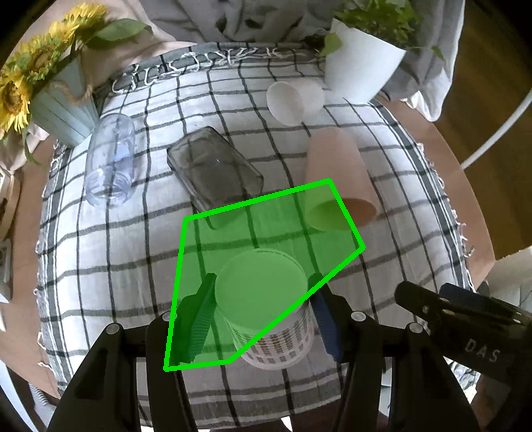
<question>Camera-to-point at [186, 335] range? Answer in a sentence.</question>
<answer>From the lens, the point at [186, 335] is about 0.067 meters away.</answer>
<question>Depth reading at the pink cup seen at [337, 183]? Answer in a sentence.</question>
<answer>The camera's distance to the pink cup seen at [337, 183] comes out to 0.167 meters.</answer>
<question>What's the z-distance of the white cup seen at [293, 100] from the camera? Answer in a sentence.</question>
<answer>From where the picture was taken, the white cup seen at [293, 100] is about 0.233 meters away.</answer>
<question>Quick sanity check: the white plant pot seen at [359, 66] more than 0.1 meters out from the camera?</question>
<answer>Yep</answer>
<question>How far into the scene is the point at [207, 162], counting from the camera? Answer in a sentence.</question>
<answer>Relative to the camera, the point at [207, 162] sits at a depth of 0.180 meters.</answer>
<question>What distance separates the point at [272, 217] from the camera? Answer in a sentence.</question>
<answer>The photo places the point at [272, 217] at a depth of 0.224 meters.</answer>
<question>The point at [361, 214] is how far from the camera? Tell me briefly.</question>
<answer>The depth of the point at [361, 214] is 0.202 meters.</answer>
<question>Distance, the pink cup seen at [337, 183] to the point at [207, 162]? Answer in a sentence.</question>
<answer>In the real scene, the pink cup seen at [337, 183] and the point at [207, 162] are separated by 0.120 meters, point to point.</answer>
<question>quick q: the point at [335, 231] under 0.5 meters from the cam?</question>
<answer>Yep</answer>
